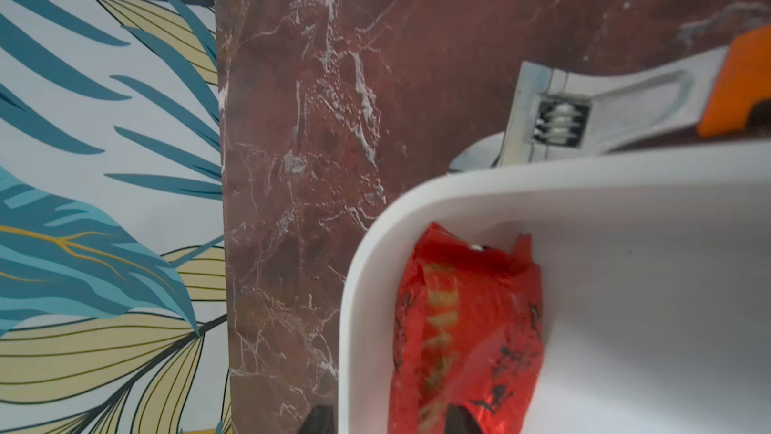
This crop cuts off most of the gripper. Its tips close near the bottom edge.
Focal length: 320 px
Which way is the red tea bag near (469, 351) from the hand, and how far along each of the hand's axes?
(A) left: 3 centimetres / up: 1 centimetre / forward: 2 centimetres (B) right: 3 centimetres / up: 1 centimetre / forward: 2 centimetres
B
